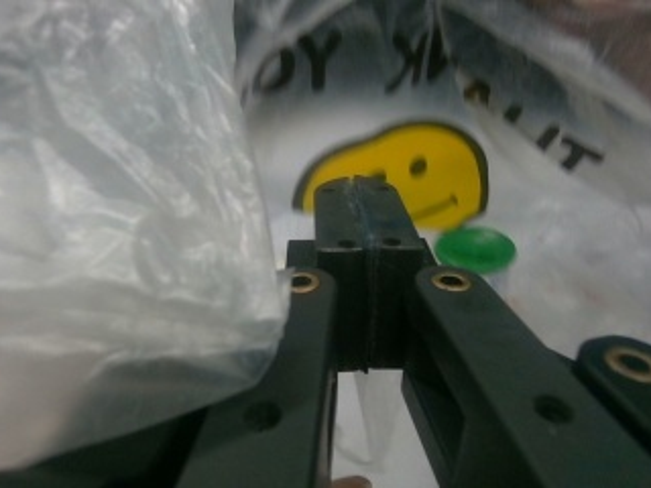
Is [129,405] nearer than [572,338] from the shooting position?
Yes

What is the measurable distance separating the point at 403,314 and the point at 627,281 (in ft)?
0.795

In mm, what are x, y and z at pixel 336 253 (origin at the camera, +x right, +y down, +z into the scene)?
(2, 2, 88)

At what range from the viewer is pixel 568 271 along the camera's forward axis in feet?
0.915

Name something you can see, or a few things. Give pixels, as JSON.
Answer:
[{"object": "green cap", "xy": [475, 245]}]

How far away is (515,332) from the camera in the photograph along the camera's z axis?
67 mm

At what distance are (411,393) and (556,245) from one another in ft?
0.844

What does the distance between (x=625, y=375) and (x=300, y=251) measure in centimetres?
6.2

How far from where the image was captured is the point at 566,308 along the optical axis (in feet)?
0.834

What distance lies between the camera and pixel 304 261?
0.310 feet

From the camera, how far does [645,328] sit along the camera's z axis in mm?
236

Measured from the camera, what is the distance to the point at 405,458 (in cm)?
19.2

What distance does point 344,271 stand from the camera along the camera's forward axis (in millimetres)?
89

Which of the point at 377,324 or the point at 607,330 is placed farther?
the point at 607,330

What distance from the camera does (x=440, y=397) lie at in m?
0.079

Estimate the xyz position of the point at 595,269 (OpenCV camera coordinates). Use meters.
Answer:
(0.171, 0.016, 0.277)

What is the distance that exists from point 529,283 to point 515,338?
23.1 cm

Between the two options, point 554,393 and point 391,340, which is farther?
point 391,340
